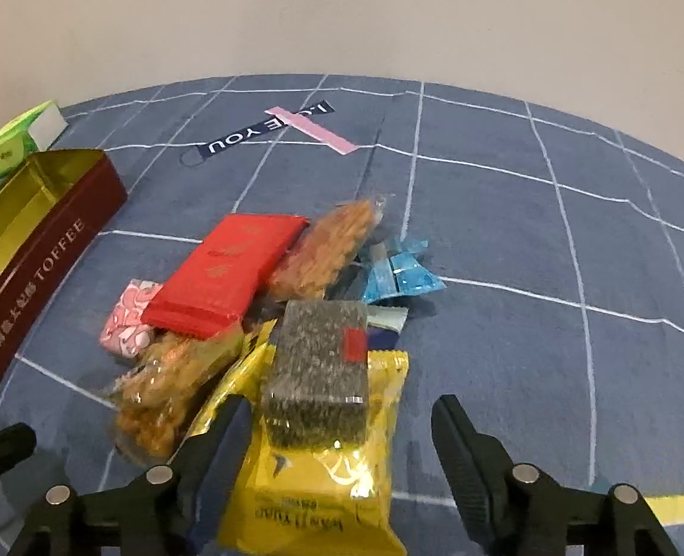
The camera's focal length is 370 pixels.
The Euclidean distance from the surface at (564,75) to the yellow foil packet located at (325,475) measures 0.463 metres.
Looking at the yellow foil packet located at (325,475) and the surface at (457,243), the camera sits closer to the yellow foil packet located at (325,475).
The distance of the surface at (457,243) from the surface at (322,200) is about 0.100 metres.
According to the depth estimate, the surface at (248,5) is 0.358 metres from the camera.
